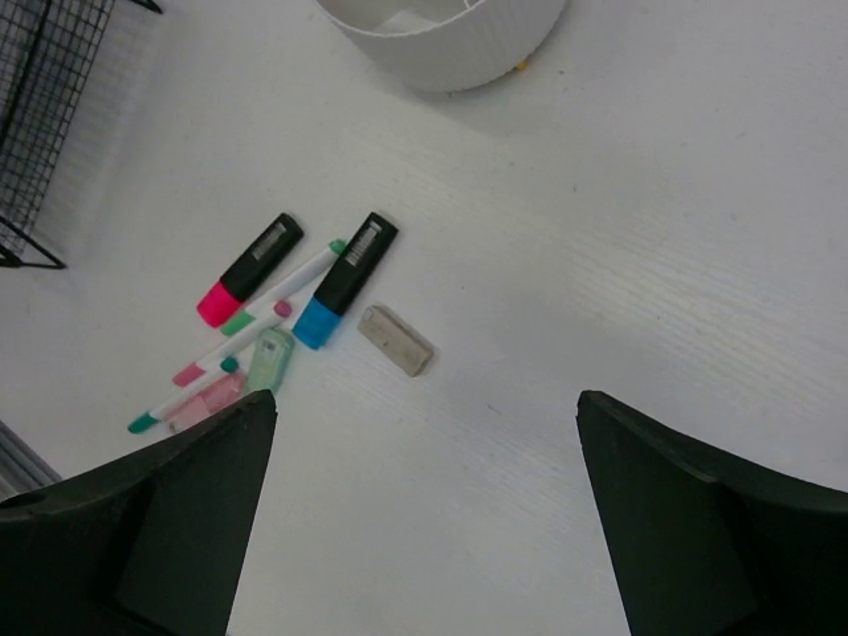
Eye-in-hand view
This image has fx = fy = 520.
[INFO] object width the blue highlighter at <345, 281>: 2.7 centimeters
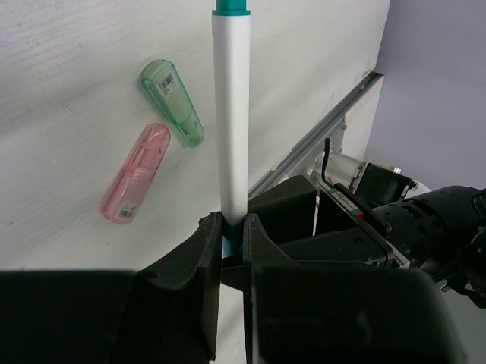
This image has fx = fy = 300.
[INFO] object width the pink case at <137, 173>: 2.5 centimeters
